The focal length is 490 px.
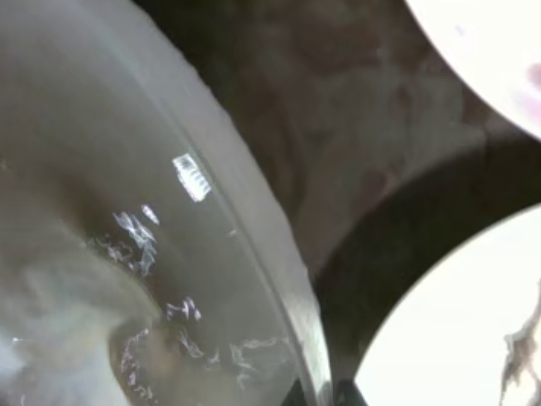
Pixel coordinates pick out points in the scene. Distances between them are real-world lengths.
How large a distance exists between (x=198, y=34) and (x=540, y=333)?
15.4 cm

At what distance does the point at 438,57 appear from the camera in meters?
0.151

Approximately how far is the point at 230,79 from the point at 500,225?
10.1 centimetres

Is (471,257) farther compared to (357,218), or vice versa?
(357,218)

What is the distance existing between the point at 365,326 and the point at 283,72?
9.4 cm

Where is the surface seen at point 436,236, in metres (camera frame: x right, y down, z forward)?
(0.057, 0.011, 0.162)

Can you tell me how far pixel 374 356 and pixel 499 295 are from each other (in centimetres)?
4.5

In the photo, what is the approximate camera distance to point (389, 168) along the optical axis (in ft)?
0.534

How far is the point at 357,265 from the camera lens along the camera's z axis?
6.79 inches

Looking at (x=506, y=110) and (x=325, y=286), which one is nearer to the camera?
(x=506, y=110)

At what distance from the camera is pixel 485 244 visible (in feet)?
0.464

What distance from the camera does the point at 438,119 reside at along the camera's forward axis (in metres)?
0.155

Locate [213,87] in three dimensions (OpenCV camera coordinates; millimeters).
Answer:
(-19, -40, 176)

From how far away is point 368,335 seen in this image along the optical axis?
0.176 meters

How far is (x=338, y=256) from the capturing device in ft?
0.571

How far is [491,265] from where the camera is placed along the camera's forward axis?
14.5cm

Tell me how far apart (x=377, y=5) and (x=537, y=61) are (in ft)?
0.169

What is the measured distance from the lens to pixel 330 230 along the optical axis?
173mm

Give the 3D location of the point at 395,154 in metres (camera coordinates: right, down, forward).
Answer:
(0.042, -0.016, 0.161)

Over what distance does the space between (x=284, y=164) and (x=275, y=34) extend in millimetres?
43
